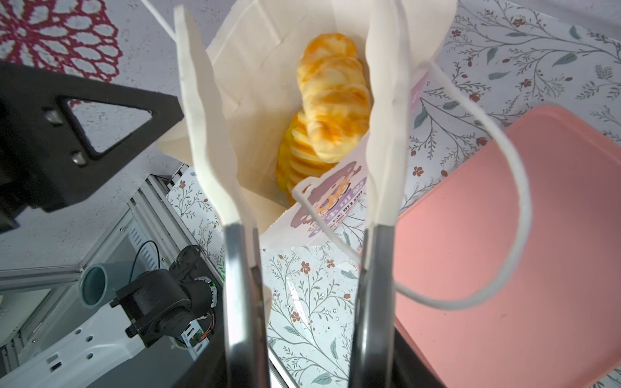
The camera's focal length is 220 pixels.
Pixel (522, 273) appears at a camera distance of 29.9 cm.
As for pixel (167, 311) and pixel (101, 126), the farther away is pixel (101, 126).
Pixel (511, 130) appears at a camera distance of 33.5 cm.
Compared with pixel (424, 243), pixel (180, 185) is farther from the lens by 16.6 cm.
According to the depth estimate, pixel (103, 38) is 34.3 cm from the camera.
